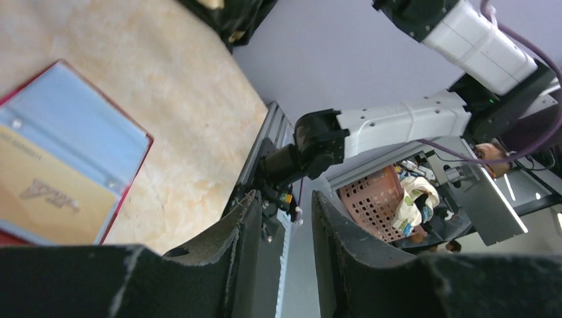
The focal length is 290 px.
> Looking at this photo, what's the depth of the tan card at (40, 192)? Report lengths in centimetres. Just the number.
18.1
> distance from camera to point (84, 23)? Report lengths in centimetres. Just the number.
29.5
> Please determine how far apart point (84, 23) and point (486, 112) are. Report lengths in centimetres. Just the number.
51.7
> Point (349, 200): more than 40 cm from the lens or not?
yes
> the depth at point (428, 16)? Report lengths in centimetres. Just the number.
29.3
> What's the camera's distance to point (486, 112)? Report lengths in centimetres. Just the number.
40.9
